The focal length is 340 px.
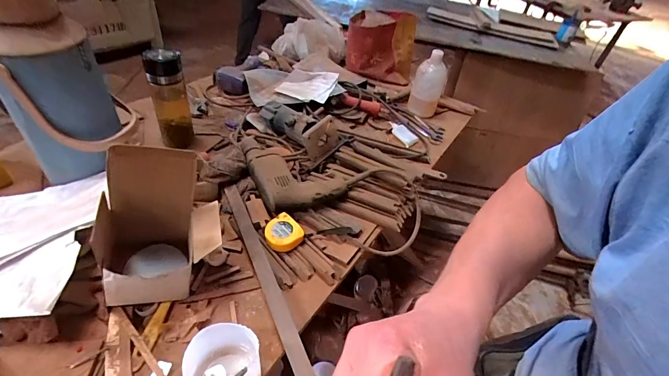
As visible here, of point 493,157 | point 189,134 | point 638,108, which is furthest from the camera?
point 493,157

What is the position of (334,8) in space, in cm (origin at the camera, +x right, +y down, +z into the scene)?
(0.1, -81.1, 151.9)

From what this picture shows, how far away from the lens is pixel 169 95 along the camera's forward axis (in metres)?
0.746

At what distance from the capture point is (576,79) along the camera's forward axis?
5.079ft

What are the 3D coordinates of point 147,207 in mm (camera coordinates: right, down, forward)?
(-289, 30, 521)

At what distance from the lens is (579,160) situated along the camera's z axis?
0.294 m

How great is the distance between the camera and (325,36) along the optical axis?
1204mm

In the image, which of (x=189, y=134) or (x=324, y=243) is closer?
(x=324, y=243)

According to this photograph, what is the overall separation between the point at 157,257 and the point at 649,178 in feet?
2.056

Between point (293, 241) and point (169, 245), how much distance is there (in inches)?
8.41

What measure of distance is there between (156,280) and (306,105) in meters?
0.602

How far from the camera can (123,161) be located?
459 mm

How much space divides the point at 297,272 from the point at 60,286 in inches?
13.46

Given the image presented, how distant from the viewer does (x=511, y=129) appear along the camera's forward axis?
68.37 inches

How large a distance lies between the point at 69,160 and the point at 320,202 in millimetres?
472

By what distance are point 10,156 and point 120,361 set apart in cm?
73.1

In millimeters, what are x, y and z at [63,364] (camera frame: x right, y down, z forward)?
(-372, 242, 462)

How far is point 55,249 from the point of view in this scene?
48.1 centimetres

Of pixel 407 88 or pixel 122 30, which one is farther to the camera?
pixel 122 30

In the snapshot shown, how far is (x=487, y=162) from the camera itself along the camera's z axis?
179.3 centimetres

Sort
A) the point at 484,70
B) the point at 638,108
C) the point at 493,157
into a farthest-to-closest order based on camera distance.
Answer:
the point at 493,157
the point at 484,70
the point at 638,108

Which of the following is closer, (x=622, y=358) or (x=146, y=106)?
(x=622, y=358)

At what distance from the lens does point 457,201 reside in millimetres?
1777
